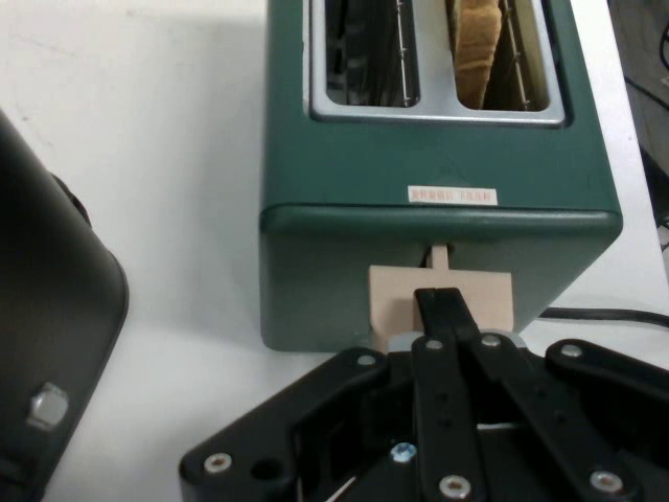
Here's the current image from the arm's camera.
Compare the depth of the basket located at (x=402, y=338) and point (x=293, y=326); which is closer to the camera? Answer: The camera can't see the basket from here.
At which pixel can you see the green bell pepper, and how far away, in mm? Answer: I can't answer that: there isn't a green bell pepper in the photo.
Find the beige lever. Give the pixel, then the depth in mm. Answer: (x=482, y=292), 216 mm
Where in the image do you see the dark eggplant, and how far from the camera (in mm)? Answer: There isn't a dark eggplant in this view.
